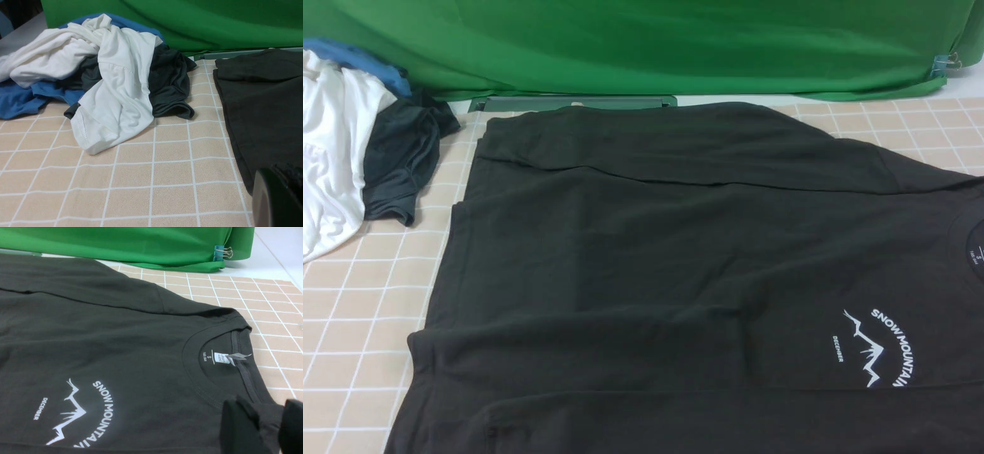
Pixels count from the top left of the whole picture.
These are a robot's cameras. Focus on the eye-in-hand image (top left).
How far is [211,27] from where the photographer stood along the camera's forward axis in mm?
578

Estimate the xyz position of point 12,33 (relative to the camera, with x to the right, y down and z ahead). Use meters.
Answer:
(-0.428, -0.248, 0.917)

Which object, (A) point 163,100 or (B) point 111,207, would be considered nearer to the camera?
(B) point 111,207

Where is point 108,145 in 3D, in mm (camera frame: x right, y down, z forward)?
(-57, 43, 379)

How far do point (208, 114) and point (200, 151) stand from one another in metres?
0.08

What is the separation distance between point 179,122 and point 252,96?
0.12 m

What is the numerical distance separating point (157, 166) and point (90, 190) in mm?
80

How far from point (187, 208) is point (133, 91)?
0.21 m

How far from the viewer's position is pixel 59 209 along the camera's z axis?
30.4 cm

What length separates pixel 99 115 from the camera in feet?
1.38

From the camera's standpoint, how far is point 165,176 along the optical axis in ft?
1.07

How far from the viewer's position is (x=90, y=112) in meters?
0.42

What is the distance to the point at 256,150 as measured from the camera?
1.112ft

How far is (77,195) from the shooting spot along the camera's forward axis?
0.32m

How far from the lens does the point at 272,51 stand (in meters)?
0.55

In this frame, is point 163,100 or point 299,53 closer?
point 163,100

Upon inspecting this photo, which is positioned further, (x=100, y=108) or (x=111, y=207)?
(x=100, y=108)
